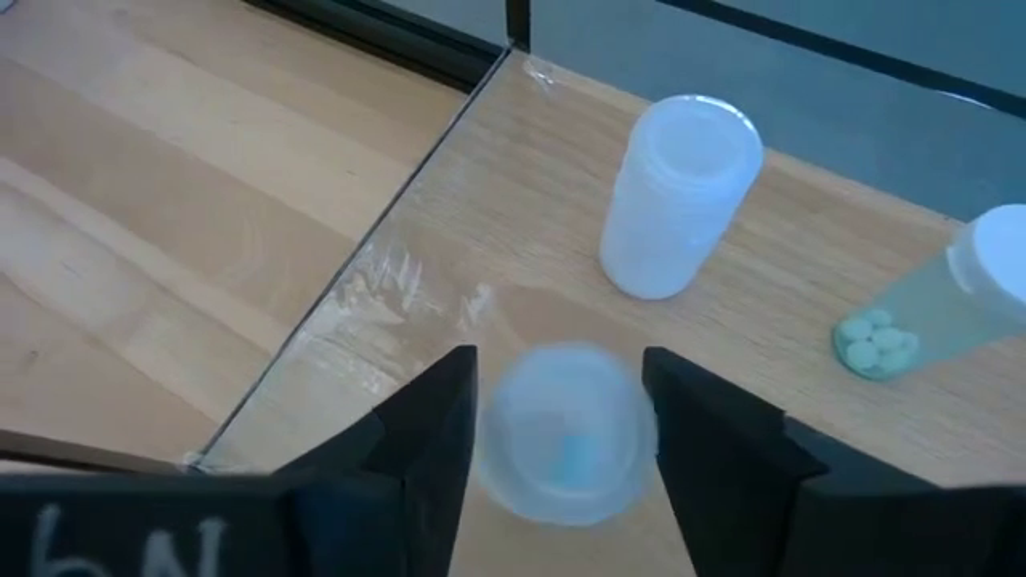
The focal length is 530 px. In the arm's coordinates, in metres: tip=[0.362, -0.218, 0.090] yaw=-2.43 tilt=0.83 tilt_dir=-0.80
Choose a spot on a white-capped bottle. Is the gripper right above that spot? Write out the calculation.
White-capped bottle: at (565, 433)
Going straight down, the gripper lands at: (561, 377)
Offset right in the picture: about 0.000 m
Offset up in the picture: about -0.014 m
Picture right, in the arm's axes = (cos(yaw), sin(yaw)) = (cos(-2.43), sin(-2.43)) = (-0.757, -0.653)
Picture up, in the arm's axes = (-sin(yaw), cos(yaw)) = (0.653, -0.757)
Move = offset right * picture right + offset up * picture up = 0.000 * (-0.757, -0.653) + (-0.014) * (0.653, -0.757) = (-0.009, 0.011) m
Goal = tip + move = (0.362, -0.218) + (-0.009, 0.011) = (0.353, -0.207) m
Distance to move = sqrt((-0.009)^2 + 0.011^2) = 0.014 m
Lined up (within 0.02 m)? 0.014 < 0.02, so yes
